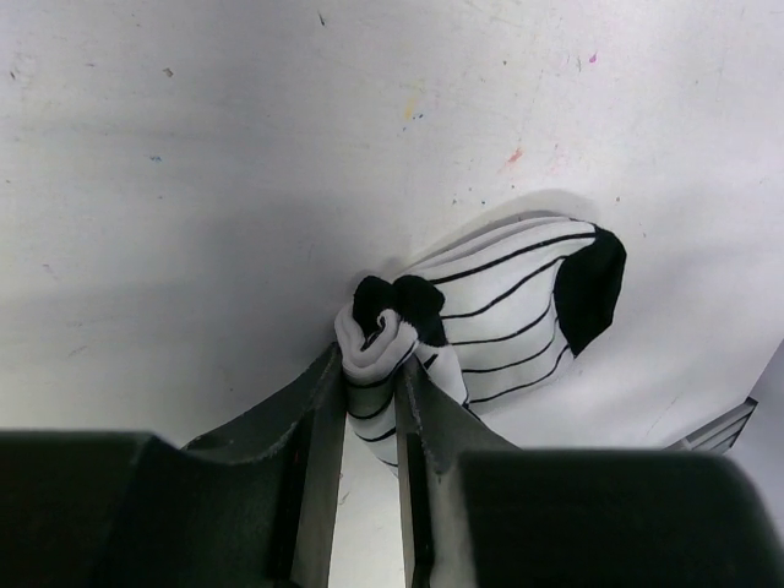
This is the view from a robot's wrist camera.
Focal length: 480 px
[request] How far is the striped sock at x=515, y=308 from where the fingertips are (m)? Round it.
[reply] approximately 0.06 metres
